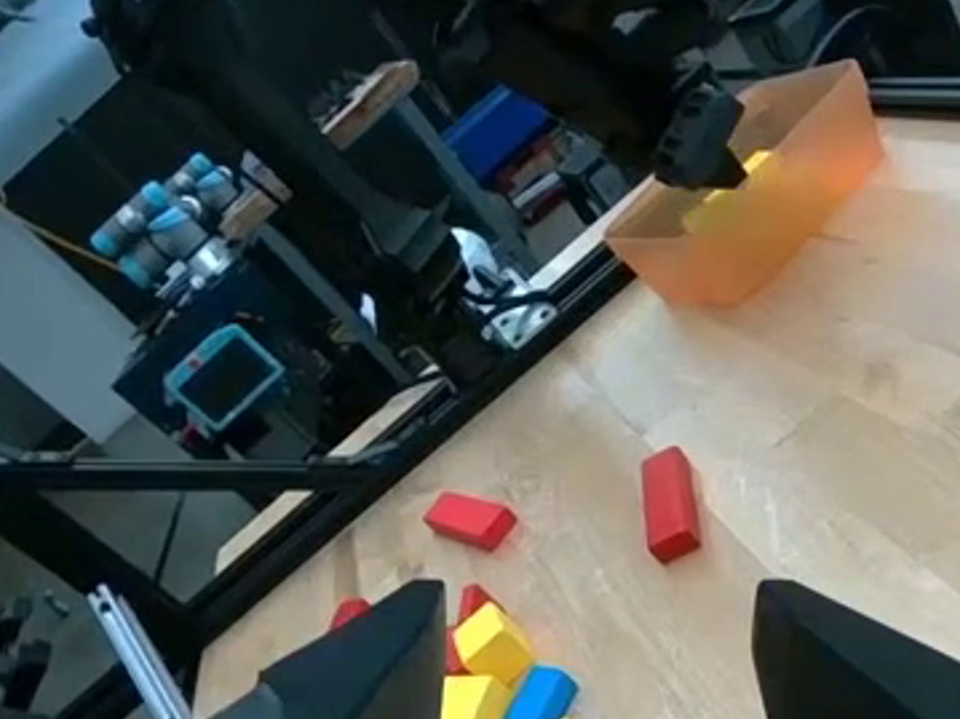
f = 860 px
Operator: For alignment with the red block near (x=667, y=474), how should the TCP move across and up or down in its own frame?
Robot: 6.8 cm right; 12.2 cm down
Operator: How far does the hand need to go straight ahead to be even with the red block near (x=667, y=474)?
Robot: 35.6 cm
